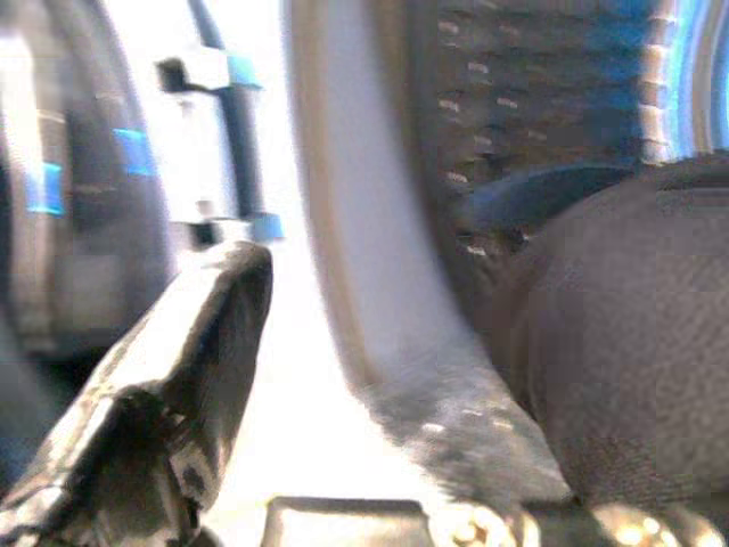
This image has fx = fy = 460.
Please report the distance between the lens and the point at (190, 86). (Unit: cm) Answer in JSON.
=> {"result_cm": 22.5}
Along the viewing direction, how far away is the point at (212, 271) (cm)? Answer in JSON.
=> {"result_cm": 7.5}
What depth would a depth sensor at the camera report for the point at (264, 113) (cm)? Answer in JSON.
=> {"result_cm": 23.2}
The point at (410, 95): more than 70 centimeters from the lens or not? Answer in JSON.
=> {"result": false}
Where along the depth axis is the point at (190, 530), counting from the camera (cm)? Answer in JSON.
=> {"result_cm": 6.5}
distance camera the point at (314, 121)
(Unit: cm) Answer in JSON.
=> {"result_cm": 23.6}
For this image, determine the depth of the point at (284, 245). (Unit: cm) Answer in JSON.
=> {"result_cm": 24.6}
